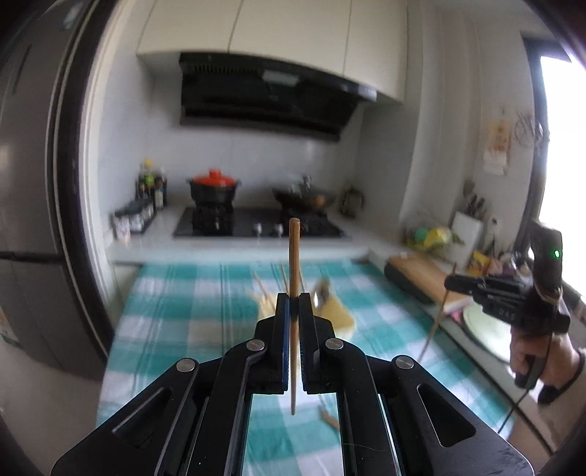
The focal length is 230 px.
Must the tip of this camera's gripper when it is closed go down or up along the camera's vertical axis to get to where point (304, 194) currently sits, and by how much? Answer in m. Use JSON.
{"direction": "up", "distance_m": 0.239}

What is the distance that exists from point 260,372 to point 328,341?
2.8 centimetres

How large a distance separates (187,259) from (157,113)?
85.4 centimetres

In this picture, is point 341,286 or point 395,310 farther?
point 341,286

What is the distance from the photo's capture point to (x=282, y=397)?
0.348 metres

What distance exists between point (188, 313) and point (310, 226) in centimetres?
69.1

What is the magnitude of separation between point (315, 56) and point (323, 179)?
76.8 cm

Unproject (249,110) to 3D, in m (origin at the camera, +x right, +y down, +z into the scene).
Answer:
(-0.201, -0.640, 0.953)

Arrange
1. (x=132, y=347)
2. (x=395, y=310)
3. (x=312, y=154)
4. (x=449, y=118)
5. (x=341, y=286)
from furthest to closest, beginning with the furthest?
(x=312, y=154), (x=449, y=118), (x=341, y=286), (x=395, y=310), (x=132, y=347)

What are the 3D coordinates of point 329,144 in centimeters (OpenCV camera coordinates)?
(23.3, -60.2, 128.4)

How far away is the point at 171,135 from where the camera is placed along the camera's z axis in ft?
3.240

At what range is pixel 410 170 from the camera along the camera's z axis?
3.106 ft

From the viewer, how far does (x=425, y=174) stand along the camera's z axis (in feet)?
3.206

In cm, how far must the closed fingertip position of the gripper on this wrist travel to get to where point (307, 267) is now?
70.4

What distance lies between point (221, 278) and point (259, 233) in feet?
0.944

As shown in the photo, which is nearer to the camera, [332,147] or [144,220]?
[144,220]

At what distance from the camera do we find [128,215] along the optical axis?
0.661m

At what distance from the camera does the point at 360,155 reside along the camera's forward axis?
1.319 metres

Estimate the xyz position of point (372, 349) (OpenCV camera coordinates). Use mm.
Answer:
(200, 262, 486)

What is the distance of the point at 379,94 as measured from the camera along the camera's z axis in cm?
90.2

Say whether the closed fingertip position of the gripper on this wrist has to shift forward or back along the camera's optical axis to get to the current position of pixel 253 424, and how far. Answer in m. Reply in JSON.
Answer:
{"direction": "forward", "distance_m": 0.155}

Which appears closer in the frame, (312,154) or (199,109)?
(199,109)

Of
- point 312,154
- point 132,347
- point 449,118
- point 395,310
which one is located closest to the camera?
point 132,347

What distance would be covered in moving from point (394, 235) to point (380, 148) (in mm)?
500

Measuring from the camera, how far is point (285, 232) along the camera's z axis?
0.953 metres

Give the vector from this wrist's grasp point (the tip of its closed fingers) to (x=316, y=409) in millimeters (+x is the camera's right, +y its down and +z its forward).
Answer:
(46, 270, 200)

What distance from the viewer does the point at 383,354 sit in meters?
0.470
